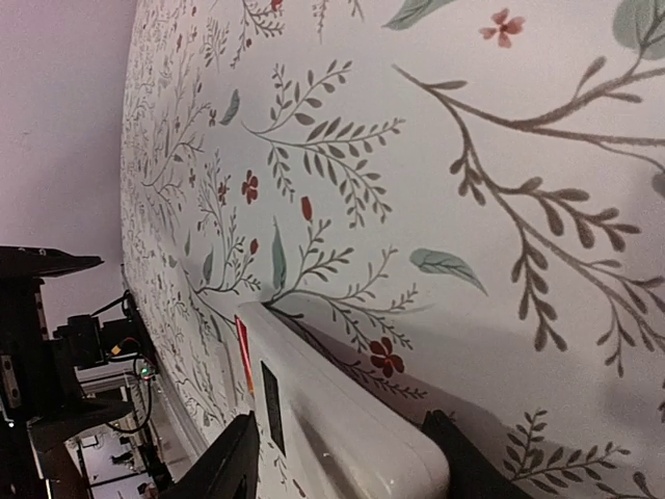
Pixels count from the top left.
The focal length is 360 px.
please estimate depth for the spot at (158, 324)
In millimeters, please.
Roughly 406mm.
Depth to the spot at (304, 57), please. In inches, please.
Roughly 5.0in.
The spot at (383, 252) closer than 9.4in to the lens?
Yes.
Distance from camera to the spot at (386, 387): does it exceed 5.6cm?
Yes.
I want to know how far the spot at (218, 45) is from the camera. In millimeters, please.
Roughly 189mm.
